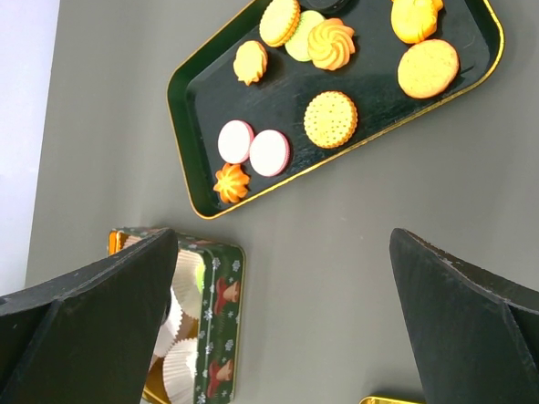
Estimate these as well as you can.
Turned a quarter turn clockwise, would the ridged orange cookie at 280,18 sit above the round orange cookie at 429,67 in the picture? yes
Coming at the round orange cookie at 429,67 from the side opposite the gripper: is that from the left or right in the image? right
